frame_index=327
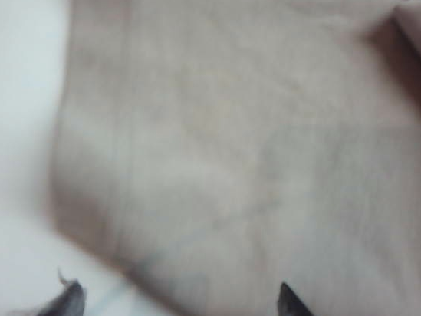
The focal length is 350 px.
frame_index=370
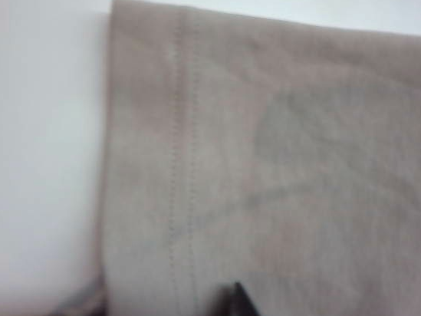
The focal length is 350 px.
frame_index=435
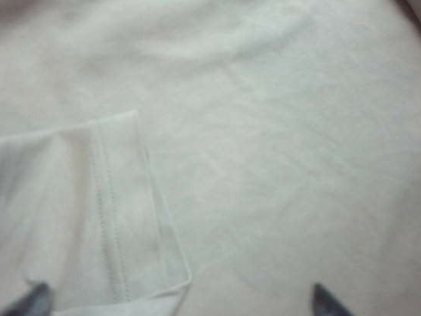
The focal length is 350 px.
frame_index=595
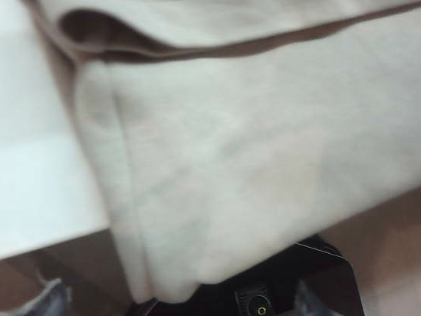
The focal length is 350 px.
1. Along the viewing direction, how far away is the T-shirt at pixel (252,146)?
Maybe 5.7 inches.
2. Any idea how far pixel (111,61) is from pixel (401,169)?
Looks like 5.3 inches.
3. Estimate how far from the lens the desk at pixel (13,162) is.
Depth: 5.0 inches.
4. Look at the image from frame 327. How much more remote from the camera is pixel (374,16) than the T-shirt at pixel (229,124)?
Something like 1.1 inches.
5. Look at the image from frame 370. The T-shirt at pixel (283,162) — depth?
Around 4.5 inches.
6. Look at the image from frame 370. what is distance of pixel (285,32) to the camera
I'd say 4.6 inches.
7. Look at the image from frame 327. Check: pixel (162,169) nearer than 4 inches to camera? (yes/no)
no
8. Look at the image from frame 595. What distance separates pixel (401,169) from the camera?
Approximately 6.2 inches.
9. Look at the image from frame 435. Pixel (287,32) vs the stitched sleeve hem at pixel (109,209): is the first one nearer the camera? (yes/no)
no
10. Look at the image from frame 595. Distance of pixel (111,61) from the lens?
5.4 inches.
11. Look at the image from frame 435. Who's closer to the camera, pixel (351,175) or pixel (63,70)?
Pixel (63,70) is the nearer one.
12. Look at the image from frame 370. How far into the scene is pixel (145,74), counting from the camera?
It's about 4.3 inches away.
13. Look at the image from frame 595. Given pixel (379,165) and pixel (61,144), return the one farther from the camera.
The more distant is pixel (379,165).
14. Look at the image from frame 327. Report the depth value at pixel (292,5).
I'd say 6.8 inches.
